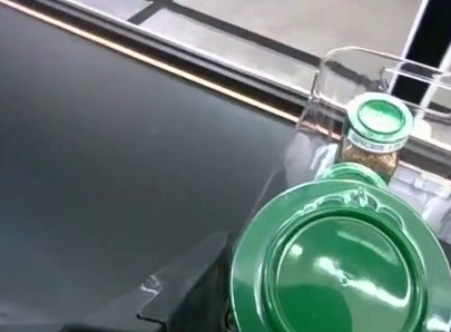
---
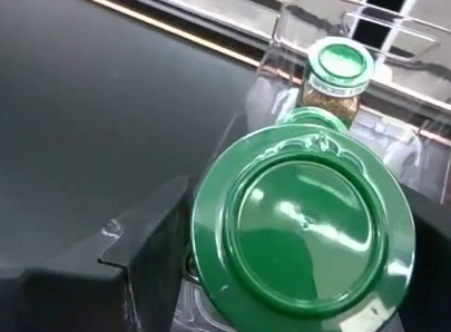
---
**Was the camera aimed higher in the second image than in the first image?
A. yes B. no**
B

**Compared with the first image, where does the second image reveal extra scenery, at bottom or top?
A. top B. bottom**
B

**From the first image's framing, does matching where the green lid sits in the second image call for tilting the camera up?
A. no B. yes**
A

